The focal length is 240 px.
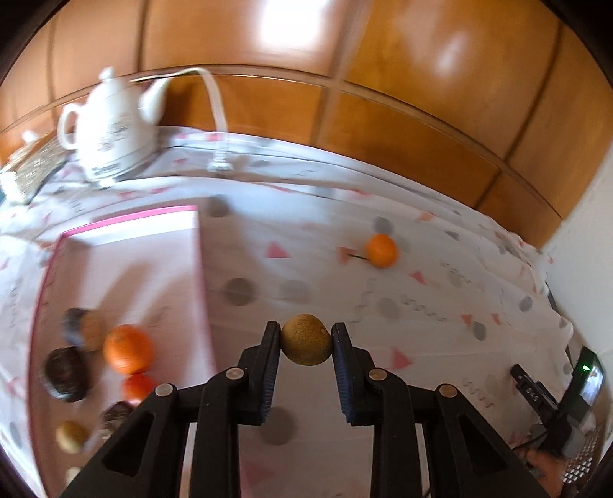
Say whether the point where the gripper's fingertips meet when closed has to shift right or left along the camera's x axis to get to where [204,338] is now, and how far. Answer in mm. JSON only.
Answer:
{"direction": "left", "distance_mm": 67}

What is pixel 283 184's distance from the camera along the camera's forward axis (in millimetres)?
285

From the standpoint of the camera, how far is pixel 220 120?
24.9 centimetres

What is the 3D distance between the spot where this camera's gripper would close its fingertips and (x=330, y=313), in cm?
8.9

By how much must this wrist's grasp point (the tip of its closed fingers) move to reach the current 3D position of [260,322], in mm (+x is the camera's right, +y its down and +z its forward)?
(-37, 12, 61)

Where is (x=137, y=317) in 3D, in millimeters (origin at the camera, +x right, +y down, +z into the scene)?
(-143, 44, 162)

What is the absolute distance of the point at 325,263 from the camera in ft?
0.83

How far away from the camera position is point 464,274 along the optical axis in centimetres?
30.7

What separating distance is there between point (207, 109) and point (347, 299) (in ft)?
1.28

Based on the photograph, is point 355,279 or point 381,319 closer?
point 381,319

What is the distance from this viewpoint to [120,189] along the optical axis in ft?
0.81

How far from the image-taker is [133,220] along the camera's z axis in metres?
0.20

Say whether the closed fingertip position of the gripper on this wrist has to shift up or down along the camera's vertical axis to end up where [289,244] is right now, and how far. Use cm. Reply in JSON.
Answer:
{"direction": "up", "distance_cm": 5.9}

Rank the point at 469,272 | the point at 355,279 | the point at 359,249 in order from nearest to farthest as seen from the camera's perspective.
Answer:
the point at 355,279 → the point at 359,249 → the point at 469,272

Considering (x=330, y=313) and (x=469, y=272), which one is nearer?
(x=330, y=313)

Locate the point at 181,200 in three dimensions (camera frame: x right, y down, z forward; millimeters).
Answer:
(-141, -76, 237)

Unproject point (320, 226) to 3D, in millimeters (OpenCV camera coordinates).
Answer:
(19, -49, 286)

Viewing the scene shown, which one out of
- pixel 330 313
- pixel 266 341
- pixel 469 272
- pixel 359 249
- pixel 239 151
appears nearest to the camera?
pixel 266 341

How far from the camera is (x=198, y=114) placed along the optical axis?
0.33m

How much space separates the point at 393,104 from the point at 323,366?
1.282 feet

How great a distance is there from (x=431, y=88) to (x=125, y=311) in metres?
0.50

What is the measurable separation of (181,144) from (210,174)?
0.14 metres

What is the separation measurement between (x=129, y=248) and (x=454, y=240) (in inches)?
17.58

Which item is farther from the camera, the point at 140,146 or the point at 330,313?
the point at 140,146

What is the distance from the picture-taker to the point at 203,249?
0.22 meters

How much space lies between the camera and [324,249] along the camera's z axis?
264mm

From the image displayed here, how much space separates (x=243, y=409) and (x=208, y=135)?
1.373ft
